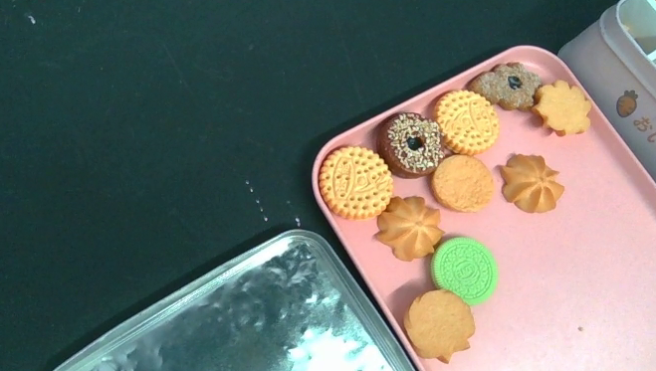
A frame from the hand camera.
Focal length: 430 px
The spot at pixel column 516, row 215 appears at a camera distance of thirty centimetres.
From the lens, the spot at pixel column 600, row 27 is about thirty-two centimetres away.
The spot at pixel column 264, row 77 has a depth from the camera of thirty centimetres.
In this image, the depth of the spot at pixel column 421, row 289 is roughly twenty-eight centimetres.
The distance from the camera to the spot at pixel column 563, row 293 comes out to twenty-nine centimetres.
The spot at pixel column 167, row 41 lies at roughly thirty centimetres from the camera.
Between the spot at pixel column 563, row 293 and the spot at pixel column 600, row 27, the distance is nineteen centimetres.
